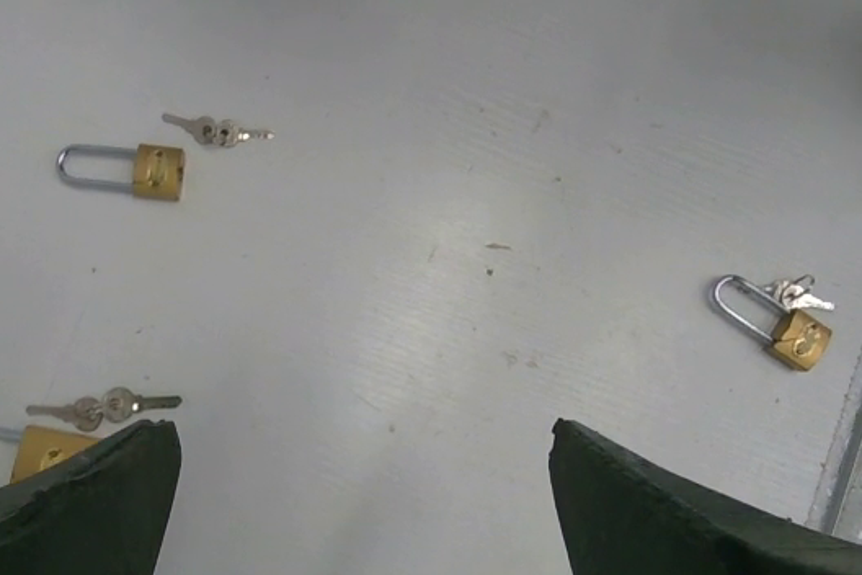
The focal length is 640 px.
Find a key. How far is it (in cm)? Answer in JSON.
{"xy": [121, 402], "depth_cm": 36.6}
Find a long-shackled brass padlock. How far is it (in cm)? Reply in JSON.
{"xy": [800, 337], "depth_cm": 37.6}
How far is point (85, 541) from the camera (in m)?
0.102
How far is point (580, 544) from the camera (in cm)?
12.7
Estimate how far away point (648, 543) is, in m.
0.097
